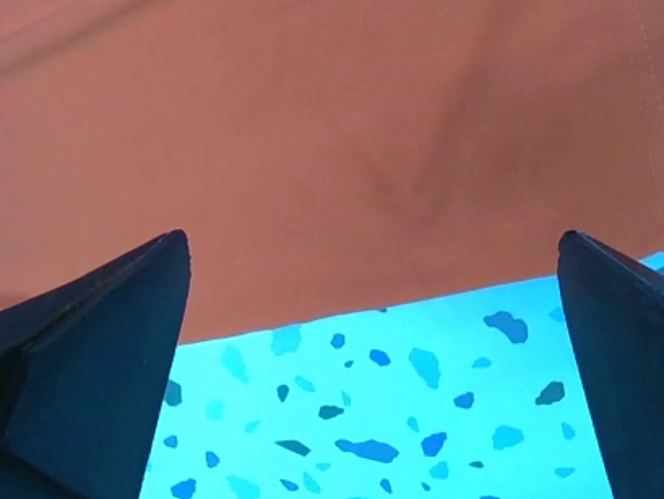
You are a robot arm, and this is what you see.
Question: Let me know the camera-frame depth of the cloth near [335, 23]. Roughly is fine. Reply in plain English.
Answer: It's roughly 0.26m from the lens.

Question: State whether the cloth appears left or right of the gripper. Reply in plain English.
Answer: Left, that's it.

